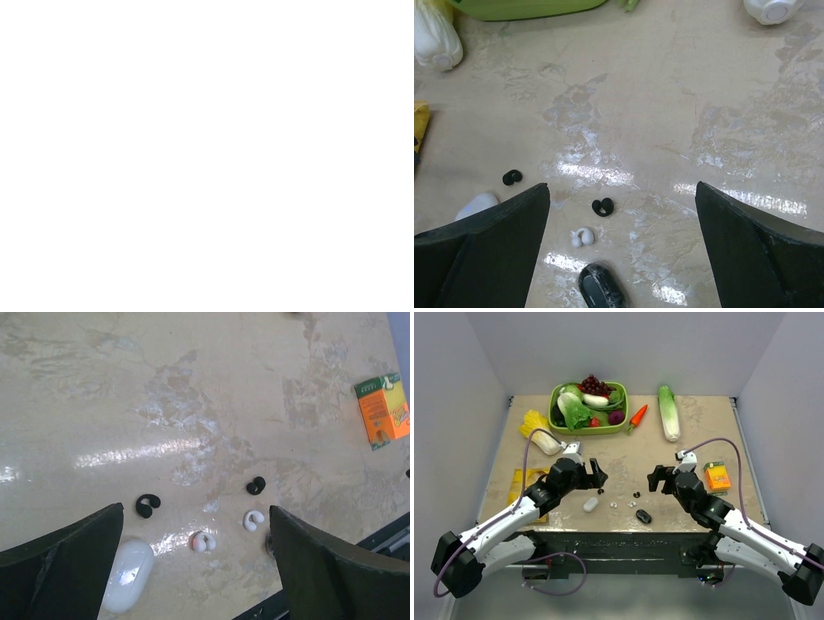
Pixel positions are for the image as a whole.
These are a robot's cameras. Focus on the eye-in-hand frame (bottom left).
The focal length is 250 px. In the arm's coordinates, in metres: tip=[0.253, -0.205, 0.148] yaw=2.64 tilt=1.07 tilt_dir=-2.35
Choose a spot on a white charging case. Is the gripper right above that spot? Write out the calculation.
White charging case: at (128, 575)
Spot straight below the gripper: (145, 509)
Offset right in the image ≈ -0.016 m
Offset up in the image ≈ -0.061 m
Image right, in the arm's axes = (cos(yaw), sin(yaw)) = (cos(2.64), sin(2.64)) = (-0.877, 0.481)
Image up, in the arm's axes = (-sin(yaw), cos(yaw)) = (-0.481, -0.877)
Move = offset right * image right + offset up * image up = -0.016 * (-0.877, 0.481) + (-0.061) * (-0.481, -0.877) = (0.043, 0.046) m
Target = tip + move = (0.253, -0.205) + (0.043, 0.046) = (0.296, -0.159) m
Length of the move = sqrt(0.043^2 + 0.046^2) = 0.063 m
Lined up (within 0.02 m)? 0.063 >= 0.02, so no
